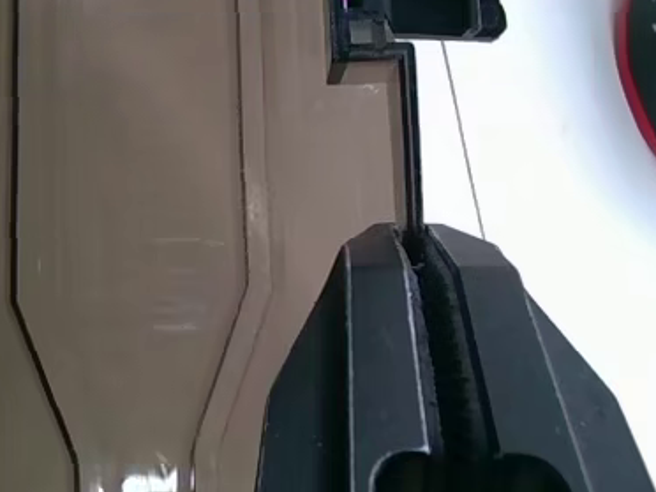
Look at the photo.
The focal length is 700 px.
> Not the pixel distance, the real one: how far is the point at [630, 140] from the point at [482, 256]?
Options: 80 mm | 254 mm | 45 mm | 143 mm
254 mm
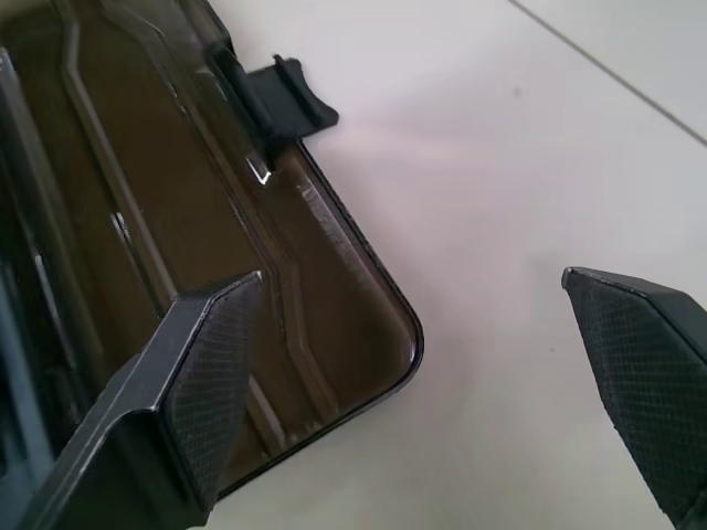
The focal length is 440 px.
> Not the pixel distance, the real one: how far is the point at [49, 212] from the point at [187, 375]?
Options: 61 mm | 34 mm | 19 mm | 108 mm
108 mm
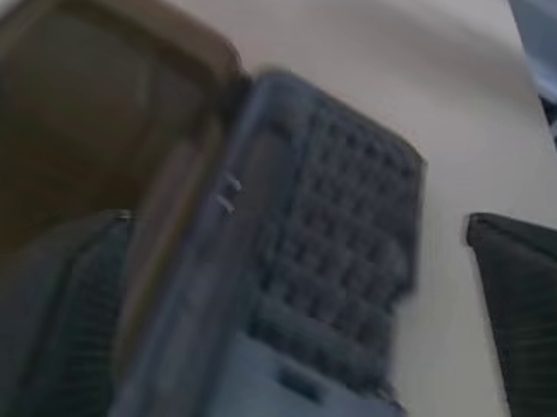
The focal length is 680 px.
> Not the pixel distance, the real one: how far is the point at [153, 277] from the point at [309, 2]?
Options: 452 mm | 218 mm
218 mm
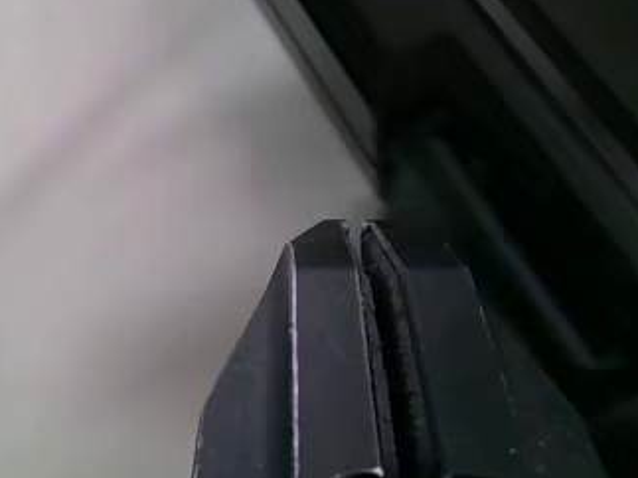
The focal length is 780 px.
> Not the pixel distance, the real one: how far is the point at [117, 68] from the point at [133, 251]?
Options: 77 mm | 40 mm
40 mm
